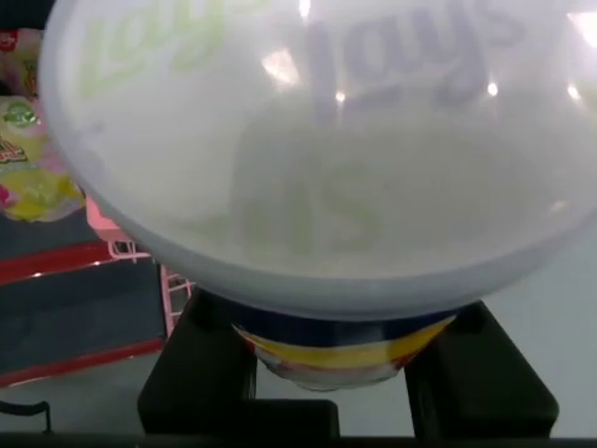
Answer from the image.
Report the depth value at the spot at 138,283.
~1.006 m

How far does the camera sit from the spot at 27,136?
~0.525 m

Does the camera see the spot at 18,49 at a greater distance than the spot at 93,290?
no

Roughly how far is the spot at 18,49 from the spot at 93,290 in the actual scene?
~0.587 m

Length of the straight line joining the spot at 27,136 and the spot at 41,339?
~0.604 m

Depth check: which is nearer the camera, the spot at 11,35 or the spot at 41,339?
the spot at 11,35

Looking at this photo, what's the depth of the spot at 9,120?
~0.515 m

